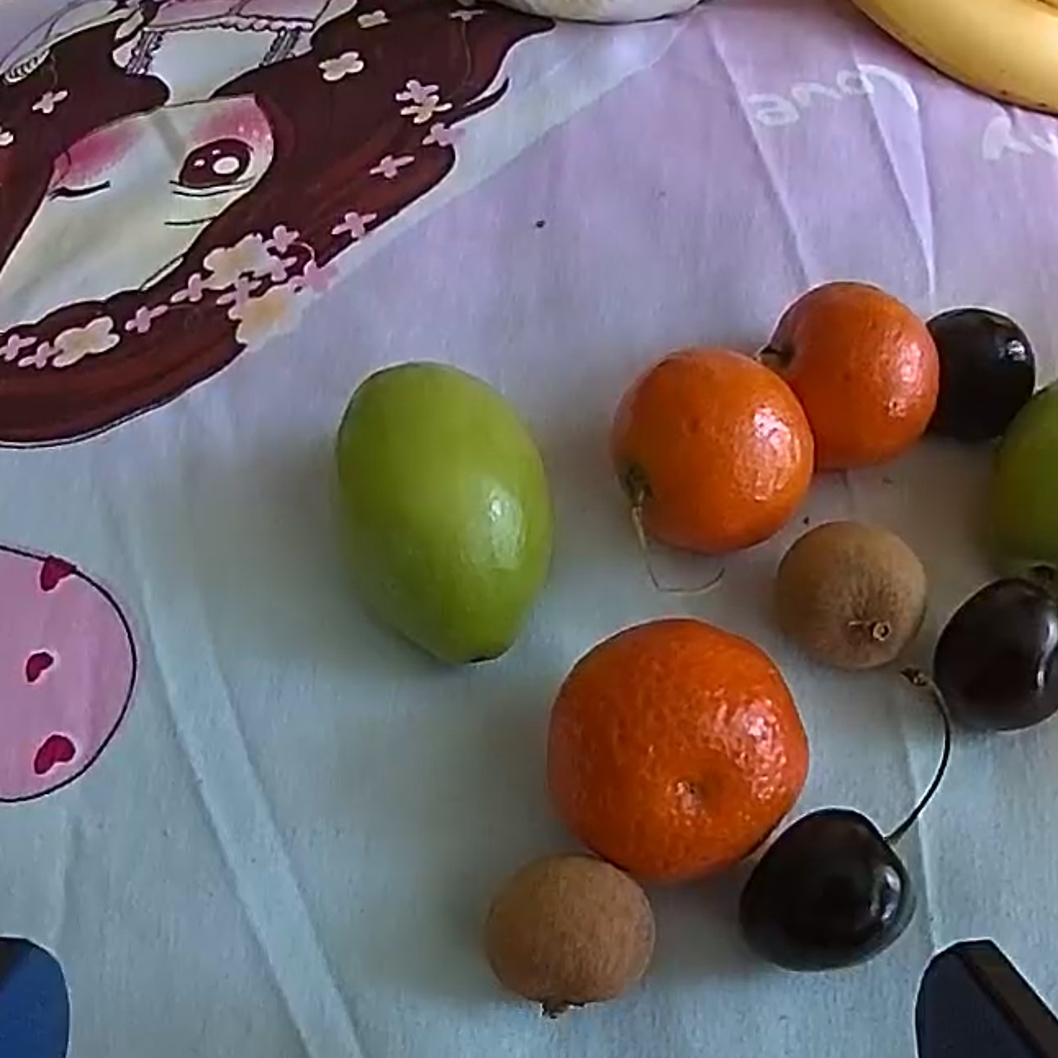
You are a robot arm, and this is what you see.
Which side of the dark stemmed cherry @ (x=826, y=890), right or left from the camera's view, is farther from the brown round longan @ (x=569, y=929) for a hand to reach in?
=> right
If the dark stemmed cherry @ (x=826, y=890) stays put and the brown round longan @ (x=569, y=929) is nudged so they separate, which way is the brown round longan @ (x=569, y=929) nudged, right or left, as the camera sees it?
=> left
